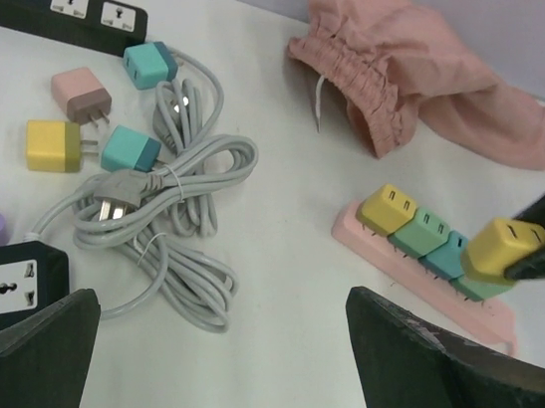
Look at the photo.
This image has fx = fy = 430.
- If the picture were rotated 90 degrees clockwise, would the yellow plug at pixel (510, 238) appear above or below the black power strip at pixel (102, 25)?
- Below.
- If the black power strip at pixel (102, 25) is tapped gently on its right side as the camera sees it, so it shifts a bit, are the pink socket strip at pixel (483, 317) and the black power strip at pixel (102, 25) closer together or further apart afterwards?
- Further apart.
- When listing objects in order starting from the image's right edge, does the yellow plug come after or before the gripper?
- Before.
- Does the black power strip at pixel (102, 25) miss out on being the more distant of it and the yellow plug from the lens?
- No.
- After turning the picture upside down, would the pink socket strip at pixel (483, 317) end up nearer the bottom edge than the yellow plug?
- No.
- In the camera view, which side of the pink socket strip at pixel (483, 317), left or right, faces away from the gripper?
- Right.
